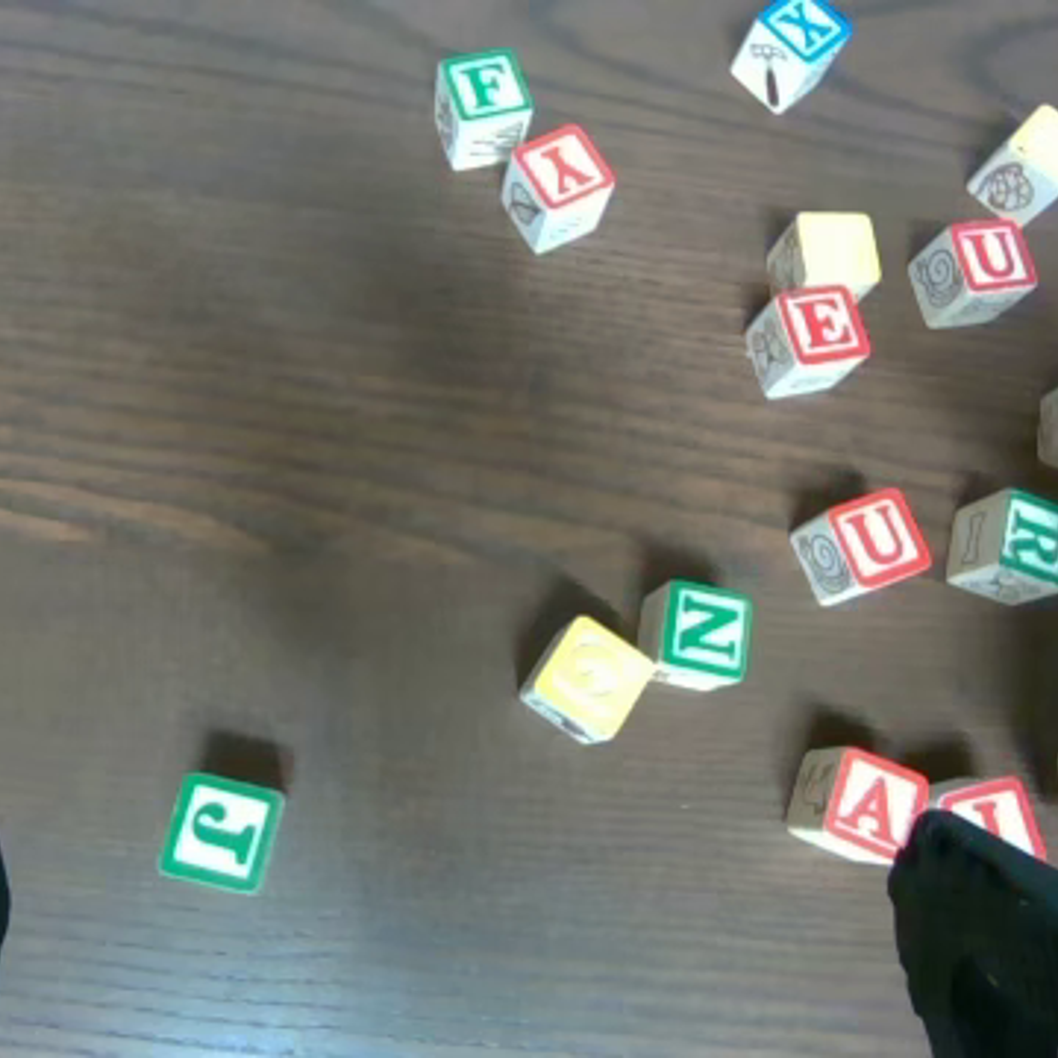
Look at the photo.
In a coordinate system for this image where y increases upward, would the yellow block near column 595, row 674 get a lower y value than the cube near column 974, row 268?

yes

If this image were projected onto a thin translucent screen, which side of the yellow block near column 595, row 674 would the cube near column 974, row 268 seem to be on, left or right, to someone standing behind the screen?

left

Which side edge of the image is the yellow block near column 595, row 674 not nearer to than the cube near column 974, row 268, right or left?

right

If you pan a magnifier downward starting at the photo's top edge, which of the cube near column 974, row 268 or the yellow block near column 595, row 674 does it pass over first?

the cube

